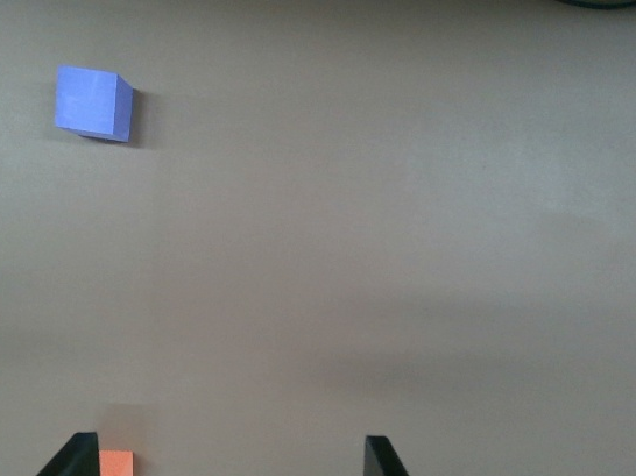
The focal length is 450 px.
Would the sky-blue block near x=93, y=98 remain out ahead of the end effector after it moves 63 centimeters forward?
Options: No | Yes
No
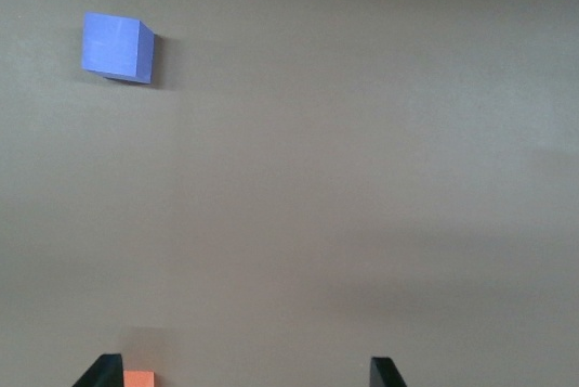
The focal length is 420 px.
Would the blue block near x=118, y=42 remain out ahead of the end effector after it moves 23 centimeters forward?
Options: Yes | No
Yes
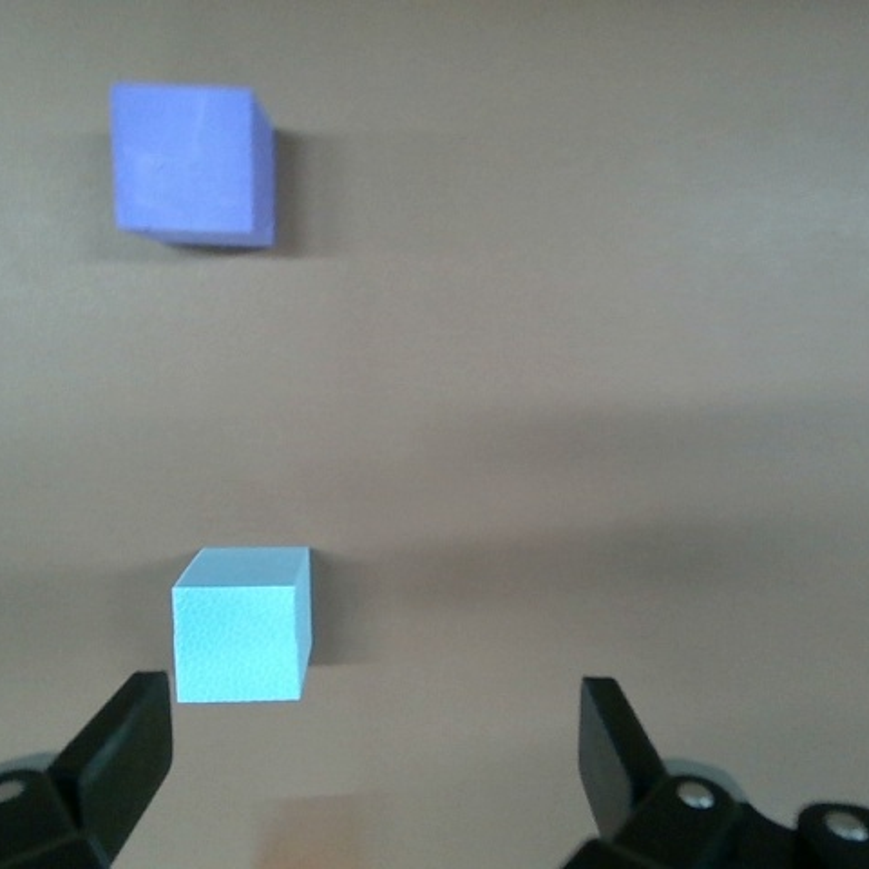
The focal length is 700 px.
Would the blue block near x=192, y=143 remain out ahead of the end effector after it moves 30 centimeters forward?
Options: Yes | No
No
